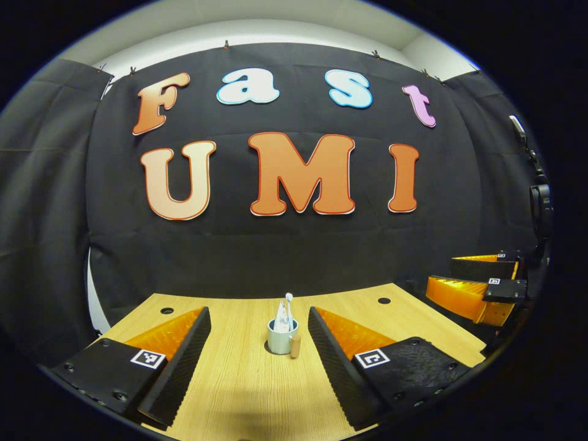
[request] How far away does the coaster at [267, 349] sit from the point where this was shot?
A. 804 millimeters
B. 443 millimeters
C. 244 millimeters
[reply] B. 443 millimeters
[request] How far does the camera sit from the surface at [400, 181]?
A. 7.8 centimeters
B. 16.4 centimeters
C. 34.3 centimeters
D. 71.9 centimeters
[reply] D. 71.9 centimeters
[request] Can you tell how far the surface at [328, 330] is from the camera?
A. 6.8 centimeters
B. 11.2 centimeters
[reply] B. 11.2 centimeters
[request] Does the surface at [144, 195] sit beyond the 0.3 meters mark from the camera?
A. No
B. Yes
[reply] B. Yes
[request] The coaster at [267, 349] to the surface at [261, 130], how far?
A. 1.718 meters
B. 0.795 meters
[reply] B. 0.795 meters
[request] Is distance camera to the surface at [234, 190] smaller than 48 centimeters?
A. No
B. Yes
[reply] A. No
